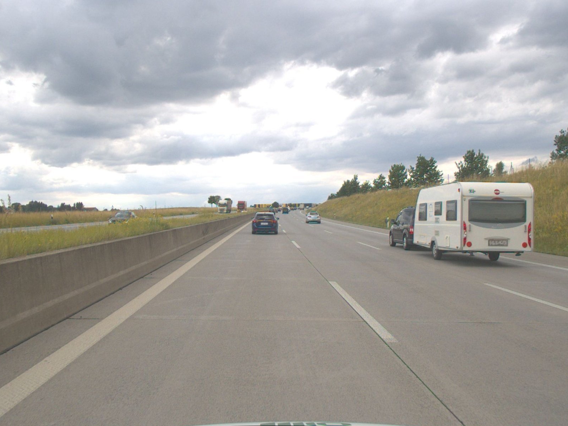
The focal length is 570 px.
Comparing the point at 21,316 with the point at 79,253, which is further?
the point at 79,253

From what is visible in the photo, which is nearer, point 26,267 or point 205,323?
point 26,267

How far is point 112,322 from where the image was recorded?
7.93 m

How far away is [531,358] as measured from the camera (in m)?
6.15

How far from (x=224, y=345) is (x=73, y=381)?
1.89 meters

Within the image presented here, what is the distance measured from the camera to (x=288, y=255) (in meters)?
20.1

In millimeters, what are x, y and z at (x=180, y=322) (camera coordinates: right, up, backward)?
(-1444, -1450, -7959)

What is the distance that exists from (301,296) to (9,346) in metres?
5.36

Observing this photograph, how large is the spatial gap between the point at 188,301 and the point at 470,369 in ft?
17.2

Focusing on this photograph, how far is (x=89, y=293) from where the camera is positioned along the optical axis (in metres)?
9.27

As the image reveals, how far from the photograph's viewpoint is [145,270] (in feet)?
44.4

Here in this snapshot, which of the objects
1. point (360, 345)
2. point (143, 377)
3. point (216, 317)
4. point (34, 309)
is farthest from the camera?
point (216, 317)

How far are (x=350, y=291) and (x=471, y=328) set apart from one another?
3682mm

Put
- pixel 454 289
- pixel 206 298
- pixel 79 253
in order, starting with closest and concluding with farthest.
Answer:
pixel 79 253, pixel 206 298, pixel 454 289

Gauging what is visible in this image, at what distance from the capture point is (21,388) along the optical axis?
4.93m

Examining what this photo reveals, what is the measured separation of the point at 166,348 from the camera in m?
6.45

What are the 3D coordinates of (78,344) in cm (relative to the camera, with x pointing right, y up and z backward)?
(-237, -144, -658)

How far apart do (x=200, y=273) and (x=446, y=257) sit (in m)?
8.83

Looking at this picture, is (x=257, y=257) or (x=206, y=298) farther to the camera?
(x=257, y=257)

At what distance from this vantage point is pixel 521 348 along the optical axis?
264 inches

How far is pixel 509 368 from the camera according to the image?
5746mm

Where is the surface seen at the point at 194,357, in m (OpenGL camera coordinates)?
(-0.96, -1.46, -6.07)

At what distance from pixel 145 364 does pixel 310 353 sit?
1787mm
